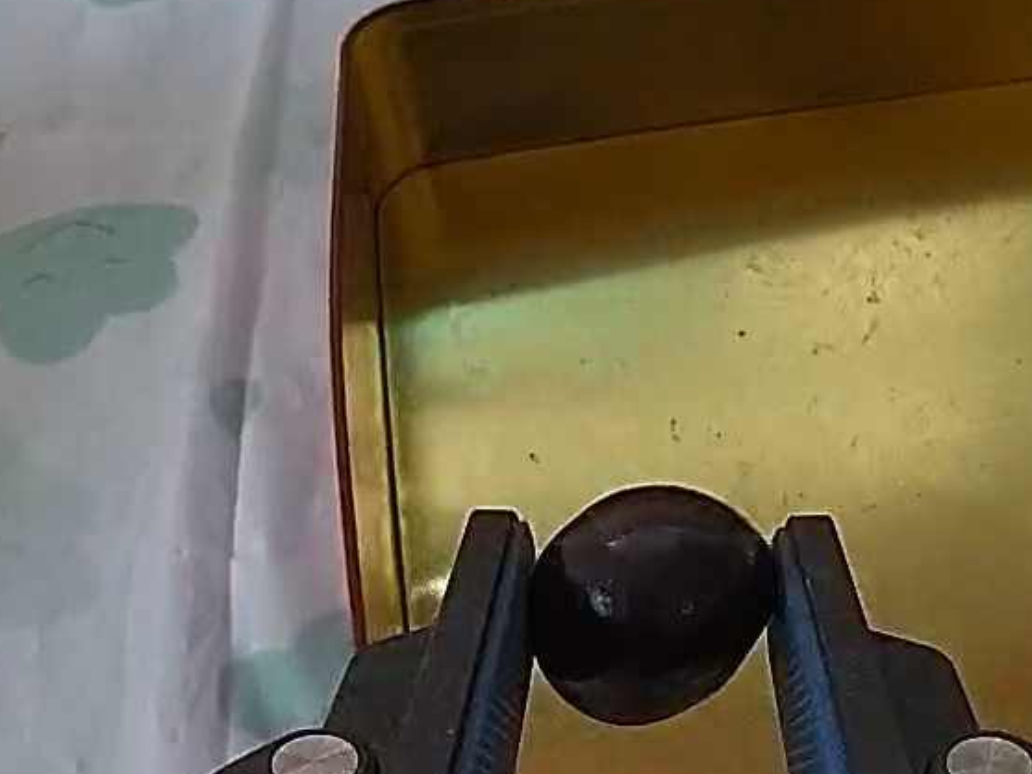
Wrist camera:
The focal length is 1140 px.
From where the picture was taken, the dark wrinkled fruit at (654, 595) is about eleven centimetres away.
